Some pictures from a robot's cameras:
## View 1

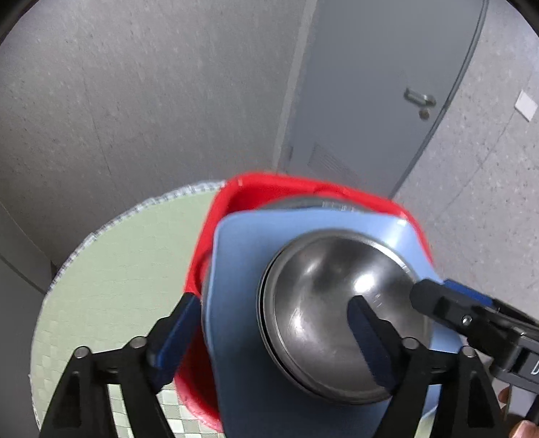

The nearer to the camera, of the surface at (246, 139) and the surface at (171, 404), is the surface at (171, 404).
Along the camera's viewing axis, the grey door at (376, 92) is 0.76 metres out.
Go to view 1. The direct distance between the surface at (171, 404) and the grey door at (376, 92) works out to 1.12 metres.
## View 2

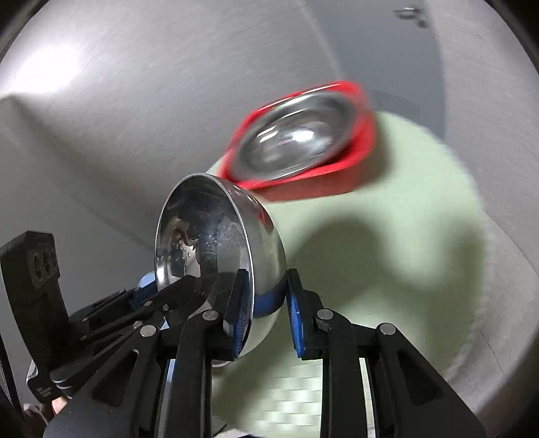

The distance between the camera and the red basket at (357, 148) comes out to 0.21 metres.
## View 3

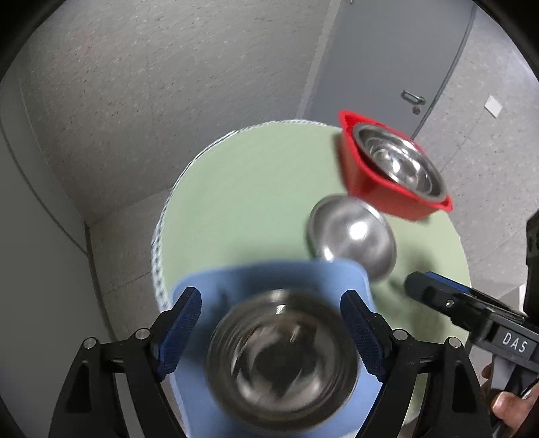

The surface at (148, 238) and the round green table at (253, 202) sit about 1.16 metres from each other.
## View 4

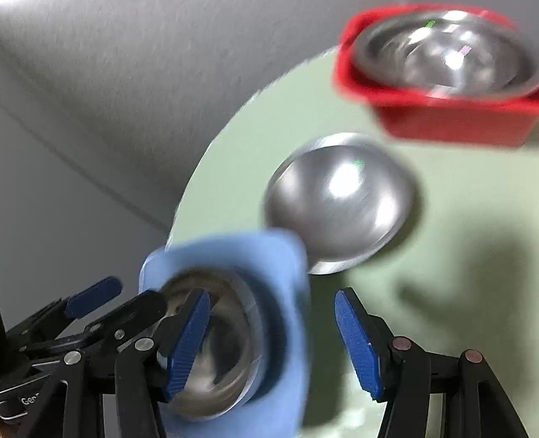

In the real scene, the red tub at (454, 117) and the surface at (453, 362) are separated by 0.19 metres, point to point.
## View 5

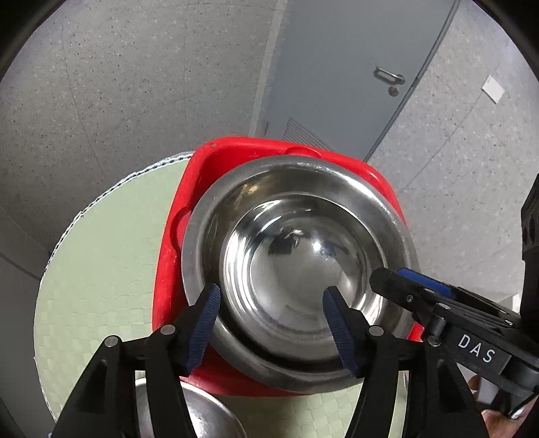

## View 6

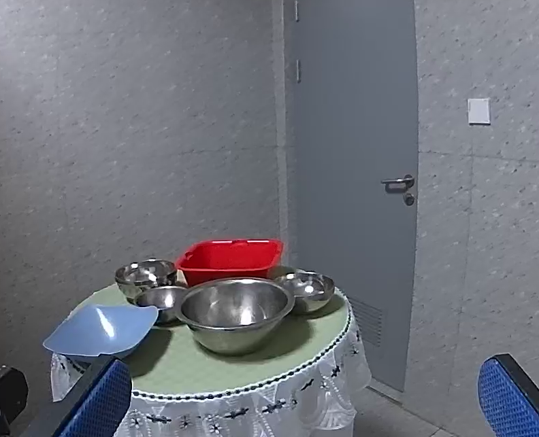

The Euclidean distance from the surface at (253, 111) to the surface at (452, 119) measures 1.10 metres.
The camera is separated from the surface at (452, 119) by 1.30 metres.
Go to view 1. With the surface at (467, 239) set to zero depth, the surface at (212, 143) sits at 0.49 metres.
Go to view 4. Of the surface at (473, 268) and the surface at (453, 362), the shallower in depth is the surface at (453, 362).
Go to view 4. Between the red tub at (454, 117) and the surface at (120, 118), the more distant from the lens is the surface at (120, 118).
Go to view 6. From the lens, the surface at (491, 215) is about 1.22 metres away.
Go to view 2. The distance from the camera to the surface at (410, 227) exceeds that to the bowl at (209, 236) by 0.03 metres.
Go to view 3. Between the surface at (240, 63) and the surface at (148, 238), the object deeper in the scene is the surface at (148, 238).
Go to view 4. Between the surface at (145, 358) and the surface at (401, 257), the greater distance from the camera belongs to the surface at (401, 257).
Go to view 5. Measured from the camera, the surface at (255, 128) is 1.39 metres away.
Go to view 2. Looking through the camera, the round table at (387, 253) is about 0.21 metres away.
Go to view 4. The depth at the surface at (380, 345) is 0.07 metres.
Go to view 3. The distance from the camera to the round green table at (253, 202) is 0.34 metres.
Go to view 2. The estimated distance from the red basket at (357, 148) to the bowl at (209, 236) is 0.18 metres.
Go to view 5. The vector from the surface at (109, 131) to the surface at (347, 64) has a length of 1.10 metres.
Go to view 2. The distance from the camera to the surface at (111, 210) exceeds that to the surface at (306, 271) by 0.81 metres.
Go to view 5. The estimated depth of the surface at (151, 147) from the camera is 0.90 metres.
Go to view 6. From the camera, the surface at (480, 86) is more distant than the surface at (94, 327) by 0.46 metres.
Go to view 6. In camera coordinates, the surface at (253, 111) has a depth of 2.13 metres.
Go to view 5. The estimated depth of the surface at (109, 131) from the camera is 0.63 metres.
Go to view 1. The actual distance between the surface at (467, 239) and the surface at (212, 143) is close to 1.28 metres.
